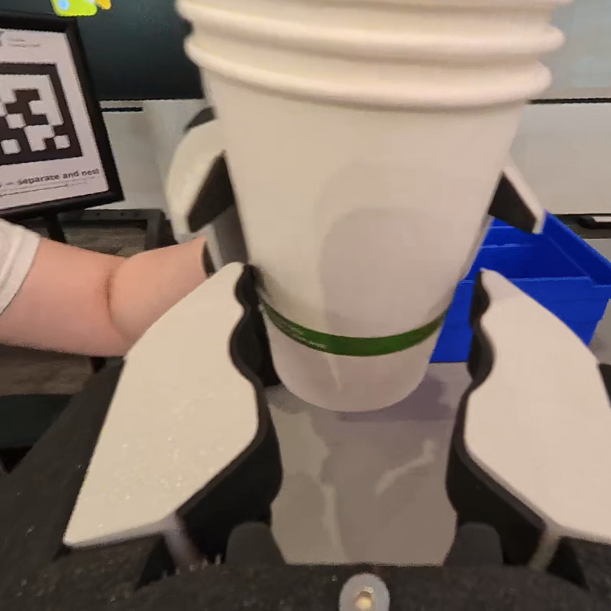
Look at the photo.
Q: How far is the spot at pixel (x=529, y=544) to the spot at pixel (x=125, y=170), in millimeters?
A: It comes to 3270 mm.
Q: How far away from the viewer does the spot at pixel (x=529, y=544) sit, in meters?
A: Maybe 0.060 m.
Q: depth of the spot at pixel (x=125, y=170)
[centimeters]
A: 298.5 cm.
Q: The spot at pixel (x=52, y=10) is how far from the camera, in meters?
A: That's 1.483 m.
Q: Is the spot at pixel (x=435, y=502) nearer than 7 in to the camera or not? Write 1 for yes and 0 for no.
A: 0
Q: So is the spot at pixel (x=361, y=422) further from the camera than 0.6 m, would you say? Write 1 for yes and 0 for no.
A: 0
